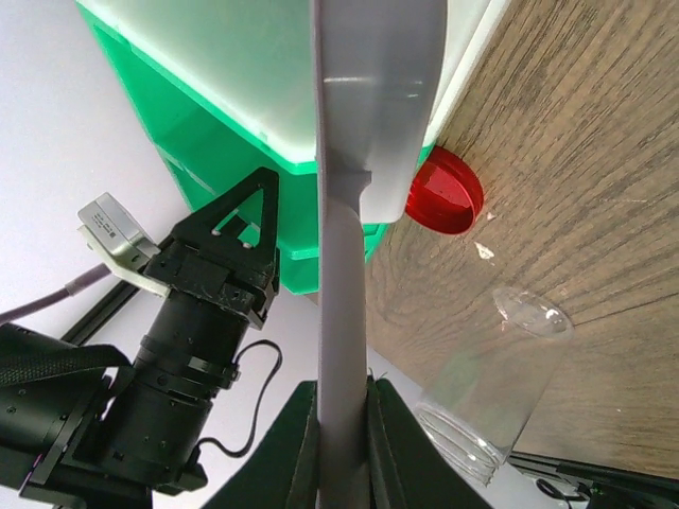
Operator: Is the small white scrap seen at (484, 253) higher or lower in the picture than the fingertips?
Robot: In the picture, the small white scrap seen at (484, 253) appears higher than the fingertips.
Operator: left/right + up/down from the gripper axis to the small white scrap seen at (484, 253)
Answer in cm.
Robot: Move 9.7 cm to the right and 4.9 cm down.
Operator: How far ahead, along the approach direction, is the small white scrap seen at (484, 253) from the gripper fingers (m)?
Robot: About 0.188 m.
